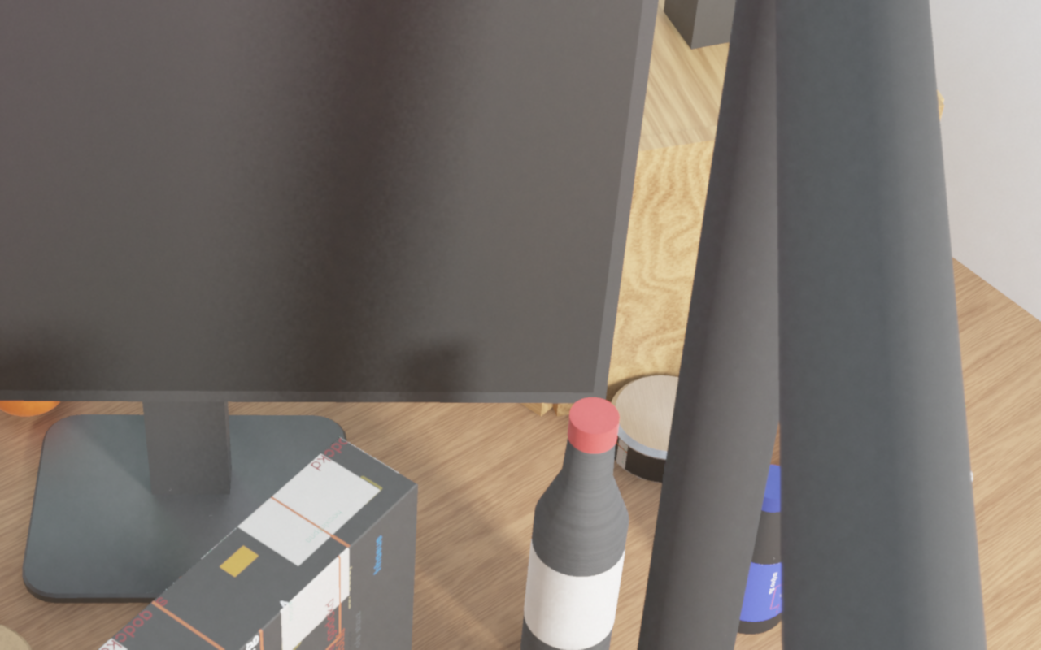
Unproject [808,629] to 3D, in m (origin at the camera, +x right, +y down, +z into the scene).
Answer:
(0.074, 0.078, 0.505)

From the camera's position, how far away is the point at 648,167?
1347 mm

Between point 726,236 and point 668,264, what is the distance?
50.7cm

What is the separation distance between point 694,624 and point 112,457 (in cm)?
53.8

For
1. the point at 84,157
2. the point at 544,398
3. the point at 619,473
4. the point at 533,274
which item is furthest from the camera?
the point at 619,473

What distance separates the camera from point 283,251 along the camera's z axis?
1.237 m

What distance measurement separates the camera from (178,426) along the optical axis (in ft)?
4.453

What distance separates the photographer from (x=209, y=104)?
1154 mm

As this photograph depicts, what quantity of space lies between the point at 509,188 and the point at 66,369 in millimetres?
324

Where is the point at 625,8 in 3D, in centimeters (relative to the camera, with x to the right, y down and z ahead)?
(6.0, -18.0, 112.3)

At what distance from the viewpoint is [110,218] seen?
3.973ft

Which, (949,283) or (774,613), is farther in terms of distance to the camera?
(774,613)

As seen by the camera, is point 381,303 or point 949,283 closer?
point 949,283

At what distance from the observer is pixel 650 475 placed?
1.446 meters

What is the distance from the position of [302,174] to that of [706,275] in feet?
1.141

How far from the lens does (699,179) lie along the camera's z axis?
1369 mm

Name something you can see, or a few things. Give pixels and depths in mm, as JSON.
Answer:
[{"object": "monitor", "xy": [293, 240], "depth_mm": 1232}]

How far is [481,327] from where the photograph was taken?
4.243 feet
